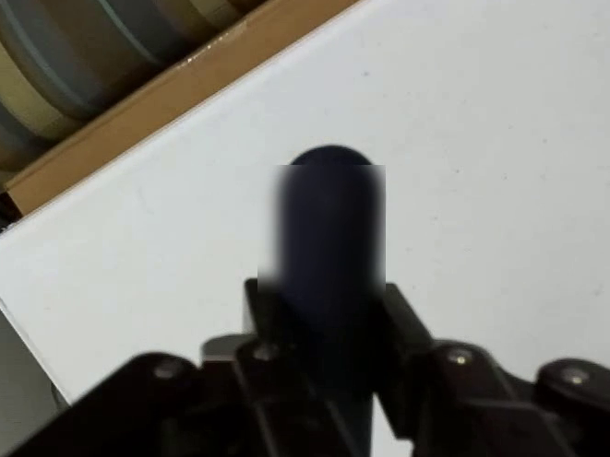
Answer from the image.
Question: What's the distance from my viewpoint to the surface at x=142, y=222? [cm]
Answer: roughly 38.6 centimeters

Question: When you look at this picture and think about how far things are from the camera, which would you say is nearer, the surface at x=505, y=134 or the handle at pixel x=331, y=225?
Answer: the handle at pixel x=331, y=225

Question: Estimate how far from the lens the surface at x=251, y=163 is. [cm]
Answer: roughly 36.7 centimeters

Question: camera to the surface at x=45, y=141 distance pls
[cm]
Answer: roughly 44.6 centimeters

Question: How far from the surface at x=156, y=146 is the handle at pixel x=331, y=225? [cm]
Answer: roughly 23.8 centimeters

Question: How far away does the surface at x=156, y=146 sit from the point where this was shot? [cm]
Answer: roughly 37.2 centimeters

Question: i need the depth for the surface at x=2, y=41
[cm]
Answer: roughly 41.0 centimeters

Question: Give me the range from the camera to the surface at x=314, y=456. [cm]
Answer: roughly 9.1 centimeters

